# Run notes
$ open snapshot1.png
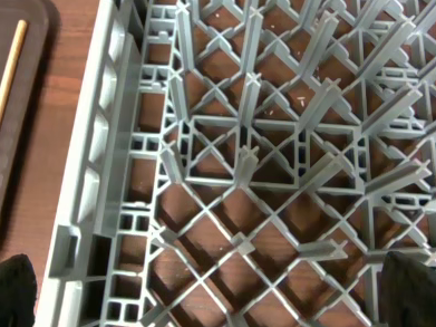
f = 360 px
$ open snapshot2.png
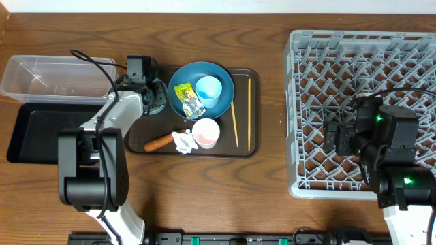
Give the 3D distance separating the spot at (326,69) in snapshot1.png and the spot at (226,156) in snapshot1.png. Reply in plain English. Looks like 12.7 centimetres.
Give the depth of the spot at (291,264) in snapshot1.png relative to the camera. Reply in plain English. I'd estimate 28.7 centimetres.
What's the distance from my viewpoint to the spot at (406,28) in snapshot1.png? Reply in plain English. Roughly 25.9 centimetres.
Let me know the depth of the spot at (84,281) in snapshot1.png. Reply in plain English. Around 23.4 centimetres.
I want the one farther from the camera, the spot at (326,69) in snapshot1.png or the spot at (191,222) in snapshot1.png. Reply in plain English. The spot at (326,69) in snapshot1.png is more distant.
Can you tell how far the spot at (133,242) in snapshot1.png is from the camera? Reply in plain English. It's 29.7 centimetres away.
